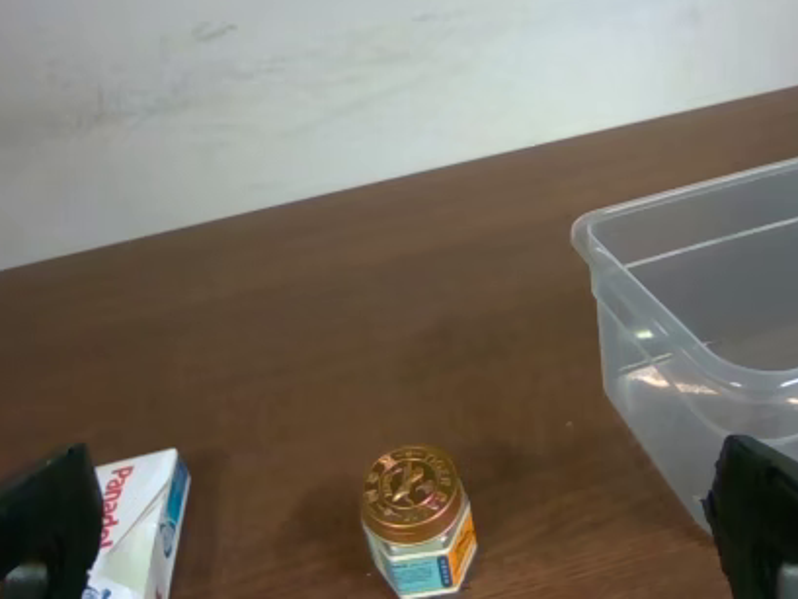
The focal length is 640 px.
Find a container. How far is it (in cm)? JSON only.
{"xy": [416, 504], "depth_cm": 23.6}
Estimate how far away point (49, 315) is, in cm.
51.1
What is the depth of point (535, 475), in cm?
29.9
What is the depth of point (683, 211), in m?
0.302
